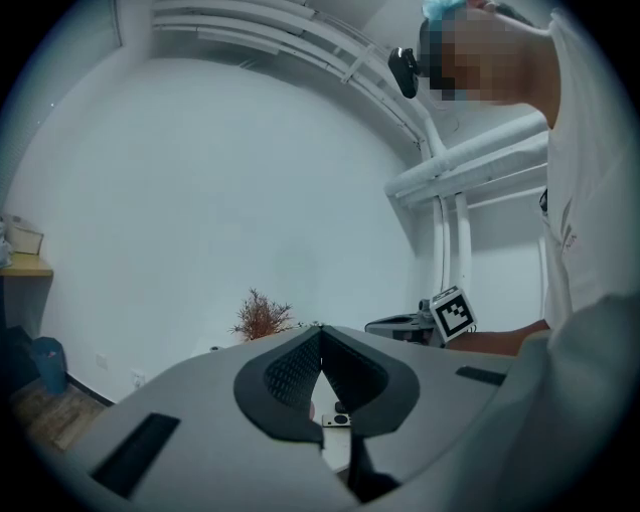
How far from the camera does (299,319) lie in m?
0.74

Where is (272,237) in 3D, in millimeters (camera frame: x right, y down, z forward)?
(-233, -89, 721)

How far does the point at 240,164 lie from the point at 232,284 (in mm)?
602

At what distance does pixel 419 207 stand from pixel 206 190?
5.622 ft

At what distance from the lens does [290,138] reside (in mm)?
805

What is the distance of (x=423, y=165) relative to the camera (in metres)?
0.86

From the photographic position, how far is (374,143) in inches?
47.41

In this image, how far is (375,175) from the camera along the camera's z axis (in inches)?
44.86

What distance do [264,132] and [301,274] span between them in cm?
86.9

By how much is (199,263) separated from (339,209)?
2.655 ft

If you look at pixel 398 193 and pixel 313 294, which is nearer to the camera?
pixel 313 294

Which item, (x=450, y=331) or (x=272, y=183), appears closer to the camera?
(x=450, y=331)

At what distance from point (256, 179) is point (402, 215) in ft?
3.97

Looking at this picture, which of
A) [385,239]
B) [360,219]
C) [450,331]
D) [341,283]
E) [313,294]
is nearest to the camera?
[450,331]

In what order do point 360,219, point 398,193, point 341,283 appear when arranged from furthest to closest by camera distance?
point 398,193
point 360,219
point 341,283

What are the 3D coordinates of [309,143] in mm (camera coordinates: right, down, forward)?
(-70, -745, 866)

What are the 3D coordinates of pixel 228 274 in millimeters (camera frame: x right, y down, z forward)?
(-404, 81, 615)

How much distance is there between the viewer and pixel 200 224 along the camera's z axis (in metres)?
0.57

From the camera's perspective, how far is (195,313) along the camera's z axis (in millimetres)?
532

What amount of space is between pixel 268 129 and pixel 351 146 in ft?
2.15

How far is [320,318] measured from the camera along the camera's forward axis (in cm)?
80.6

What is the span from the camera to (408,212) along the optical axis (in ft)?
4.33

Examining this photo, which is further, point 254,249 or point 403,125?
point 403,125
